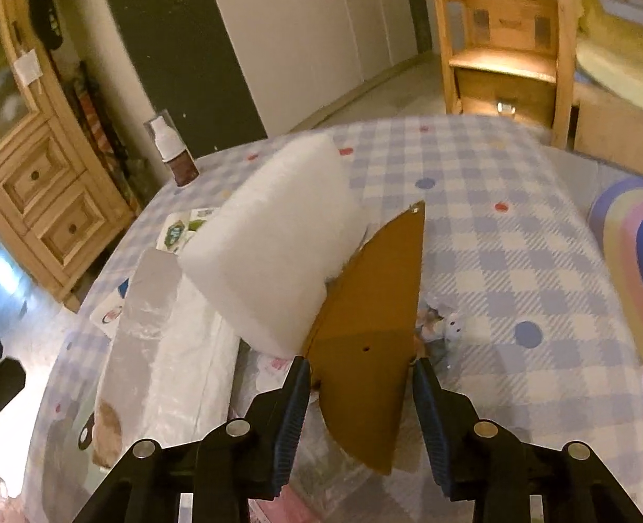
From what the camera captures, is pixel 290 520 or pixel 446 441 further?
pixel 290 520

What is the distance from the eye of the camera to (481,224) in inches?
7.15

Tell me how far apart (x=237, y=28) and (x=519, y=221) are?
1225 mm

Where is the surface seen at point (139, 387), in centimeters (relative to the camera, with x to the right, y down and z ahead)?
(-8.9, 5.7, 12.9)

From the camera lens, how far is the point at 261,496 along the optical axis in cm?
5.9

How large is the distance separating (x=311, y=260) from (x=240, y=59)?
1.192m

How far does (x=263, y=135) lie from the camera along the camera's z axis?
124.0cm

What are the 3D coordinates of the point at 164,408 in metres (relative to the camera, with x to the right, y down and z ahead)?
(-0.076, 0.066, 0.127)

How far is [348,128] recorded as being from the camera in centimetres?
32.9

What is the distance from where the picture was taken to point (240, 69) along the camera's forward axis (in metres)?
1.033

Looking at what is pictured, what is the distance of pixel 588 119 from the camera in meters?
0.724

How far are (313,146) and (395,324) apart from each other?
0.306 feet

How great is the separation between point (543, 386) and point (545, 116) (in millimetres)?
1291

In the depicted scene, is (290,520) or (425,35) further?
(425,35)

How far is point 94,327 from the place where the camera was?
0.761ft

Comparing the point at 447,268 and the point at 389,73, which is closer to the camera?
the point at 447,268

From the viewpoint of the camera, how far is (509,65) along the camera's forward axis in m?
0.860

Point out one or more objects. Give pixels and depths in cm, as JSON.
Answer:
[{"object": "foam block", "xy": [272, 245], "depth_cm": 13.3}, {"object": "pink packet", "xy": [282, 513], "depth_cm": 10.3}]
